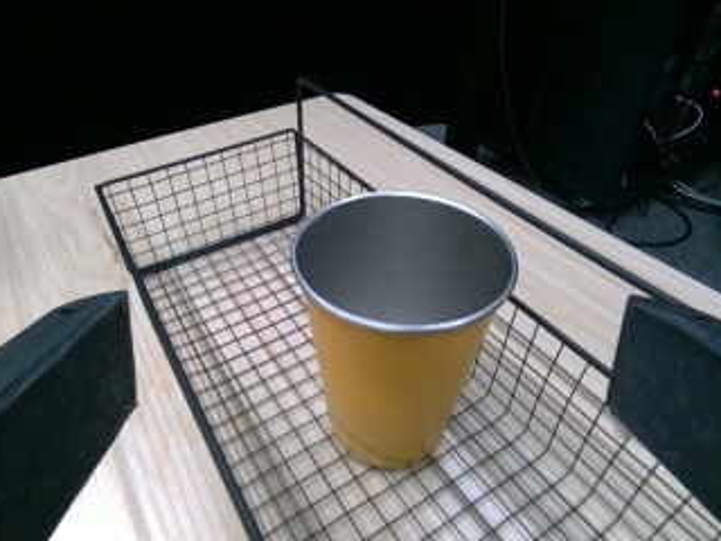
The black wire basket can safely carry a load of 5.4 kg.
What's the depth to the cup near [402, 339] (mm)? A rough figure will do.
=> Depth: 159 millimeters.
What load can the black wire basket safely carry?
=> The black wire basket can safely carry 5.4 kg.
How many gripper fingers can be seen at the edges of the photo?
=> Two gripper fingers can be seen.
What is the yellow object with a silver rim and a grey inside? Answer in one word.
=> Cup
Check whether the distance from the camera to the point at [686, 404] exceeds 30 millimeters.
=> yes
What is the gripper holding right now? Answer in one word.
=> Nothing
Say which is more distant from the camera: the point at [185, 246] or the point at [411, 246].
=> My answer is the point at [185, 246].
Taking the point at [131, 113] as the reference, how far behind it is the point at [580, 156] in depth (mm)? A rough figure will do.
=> 586 millimeters.
